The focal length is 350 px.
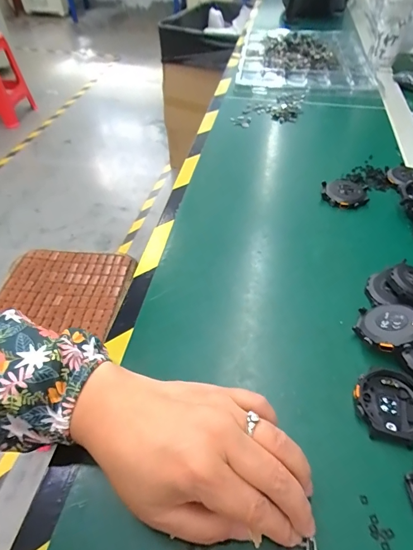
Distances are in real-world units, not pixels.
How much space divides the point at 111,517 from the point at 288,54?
0.915m

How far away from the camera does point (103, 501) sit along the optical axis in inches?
8.50

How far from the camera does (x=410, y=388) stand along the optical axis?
10.40 inches

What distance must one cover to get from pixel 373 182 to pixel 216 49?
1.772m

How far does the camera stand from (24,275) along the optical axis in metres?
0.799

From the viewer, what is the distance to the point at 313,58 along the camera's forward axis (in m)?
0.790

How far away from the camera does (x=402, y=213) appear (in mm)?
410

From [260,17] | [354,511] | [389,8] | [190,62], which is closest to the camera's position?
[354,511]

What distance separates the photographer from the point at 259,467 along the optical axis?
0.628 feet

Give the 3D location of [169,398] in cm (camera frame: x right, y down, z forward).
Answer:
(-2.3, 7.7, 21.9)

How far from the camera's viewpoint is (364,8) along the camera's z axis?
44.39 inches

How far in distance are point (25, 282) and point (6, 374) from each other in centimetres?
63.6

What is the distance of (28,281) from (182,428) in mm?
712

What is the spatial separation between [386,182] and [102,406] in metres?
0.438

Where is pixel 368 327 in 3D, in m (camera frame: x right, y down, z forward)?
(0.136, 0.044, 0.296)

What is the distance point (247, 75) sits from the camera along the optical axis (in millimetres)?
761

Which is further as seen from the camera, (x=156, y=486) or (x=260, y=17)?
(x=260, y=17)

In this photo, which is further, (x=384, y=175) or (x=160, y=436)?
(x=384, y=175)

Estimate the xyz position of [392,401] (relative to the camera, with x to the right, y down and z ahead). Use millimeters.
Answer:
(138, 95, 262)

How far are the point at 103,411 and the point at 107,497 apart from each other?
0.054m

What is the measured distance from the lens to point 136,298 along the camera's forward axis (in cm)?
32.7

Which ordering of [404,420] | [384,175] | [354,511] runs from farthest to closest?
[384,175], [404,420], [354,511]
